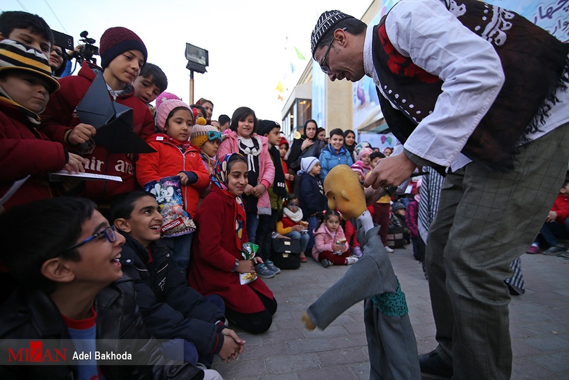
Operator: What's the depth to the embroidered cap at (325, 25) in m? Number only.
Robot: 1.23
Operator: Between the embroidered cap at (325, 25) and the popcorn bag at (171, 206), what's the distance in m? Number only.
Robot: 1.12
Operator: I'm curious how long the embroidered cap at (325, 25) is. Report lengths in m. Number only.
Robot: 0.16
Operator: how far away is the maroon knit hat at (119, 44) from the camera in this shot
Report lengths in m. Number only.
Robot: 1.72
